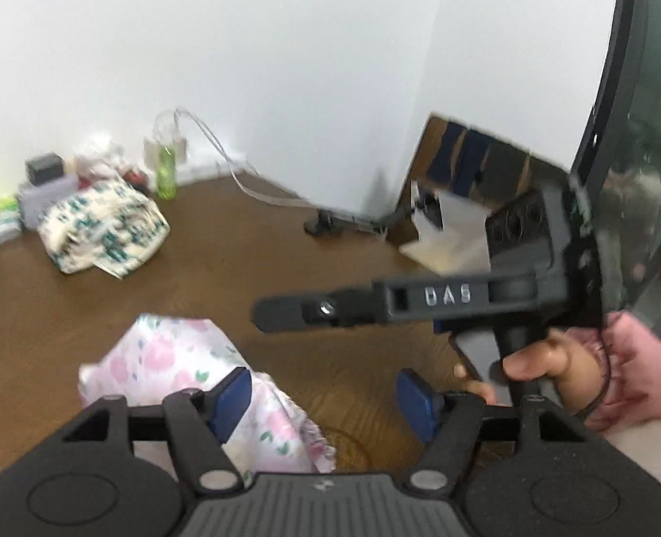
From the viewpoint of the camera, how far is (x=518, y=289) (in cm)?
16.1

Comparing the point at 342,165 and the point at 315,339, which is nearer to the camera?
the point at 315,339

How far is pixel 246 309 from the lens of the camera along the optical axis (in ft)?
1.200

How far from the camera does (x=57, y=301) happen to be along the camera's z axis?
1.022ft

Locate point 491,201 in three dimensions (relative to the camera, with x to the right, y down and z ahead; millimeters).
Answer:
(394, -167, 807)

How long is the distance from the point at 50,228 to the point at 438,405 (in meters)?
0.458

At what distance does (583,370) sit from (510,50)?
110.6 centimetres

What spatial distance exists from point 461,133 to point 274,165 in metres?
0.485

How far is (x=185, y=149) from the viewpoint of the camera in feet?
1.959

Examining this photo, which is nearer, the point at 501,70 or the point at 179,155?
the point at 179,155

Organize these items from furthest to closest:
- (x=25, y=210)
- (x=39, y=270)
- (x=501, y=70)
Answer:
(x=501, y=70), (x=25, y=210), (x=39, y=270)

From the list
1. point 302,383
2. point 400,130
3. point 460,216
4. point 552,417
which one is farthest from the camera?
point 400,130

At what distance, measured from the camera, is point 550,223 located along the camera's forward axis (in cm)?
18.2

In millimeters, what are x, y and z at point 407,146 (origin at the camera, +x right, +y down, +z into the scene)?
(282, -449, 1240)

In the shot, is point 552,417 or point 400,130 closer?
point 552,417

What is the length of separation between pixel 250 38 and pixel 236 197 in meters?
0.353

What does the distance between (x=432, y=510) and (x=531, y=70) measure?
1210 mm

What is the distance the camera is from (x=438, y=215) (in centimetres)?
59.9

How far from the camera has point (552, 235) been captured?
0.592 feet

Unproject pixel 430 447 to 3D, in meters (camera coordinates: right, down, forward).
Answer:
(0.022, 0.039, 0.069)

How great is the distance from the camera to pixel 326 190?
1.053m

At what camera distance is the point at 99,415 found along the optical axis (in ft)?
0.247

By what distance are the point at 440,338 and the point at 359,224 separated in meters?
0.247
